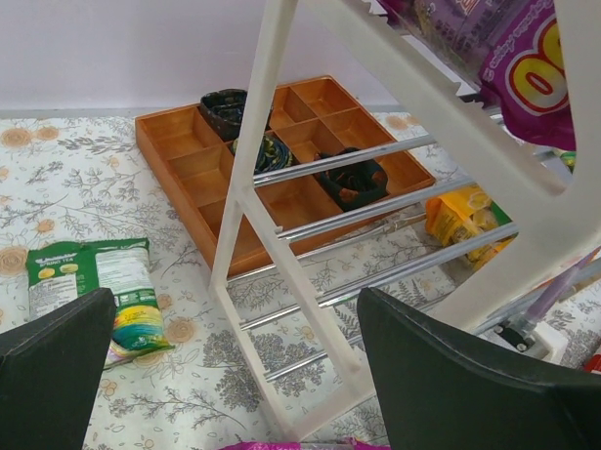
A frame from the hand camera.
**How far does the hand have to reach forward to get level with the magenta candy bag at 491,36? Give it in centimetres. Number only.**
5.6

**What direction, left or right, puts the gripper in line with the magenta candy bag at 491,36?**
right

